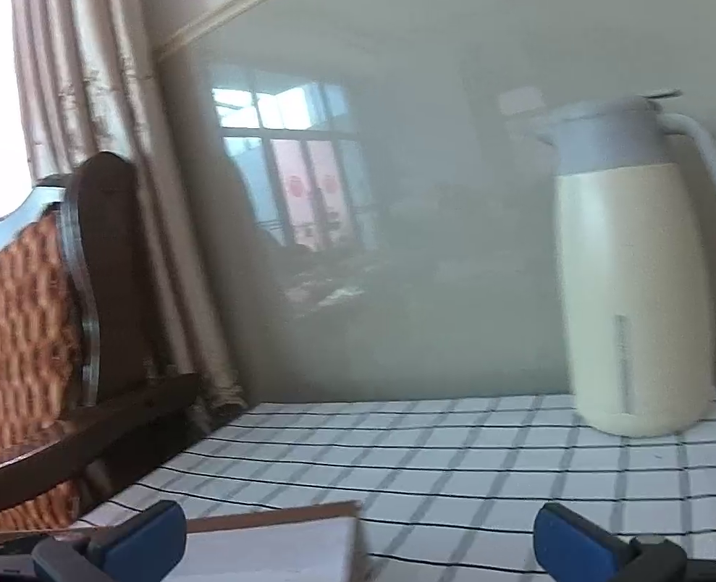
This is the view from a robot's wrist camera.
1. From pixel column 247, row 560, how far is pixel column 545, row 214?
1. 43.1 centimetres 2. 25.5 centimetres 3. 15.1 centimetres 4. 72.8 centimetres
1
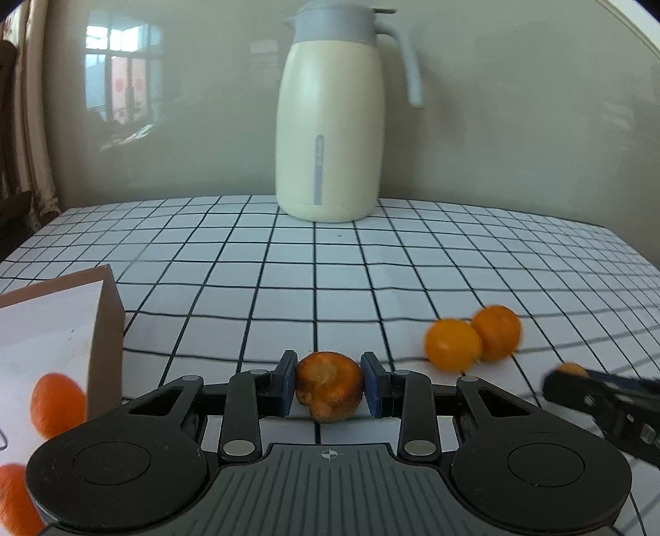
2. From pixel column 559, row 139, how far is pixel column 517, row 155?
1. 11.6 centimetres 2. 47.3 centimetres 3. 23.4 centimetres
1
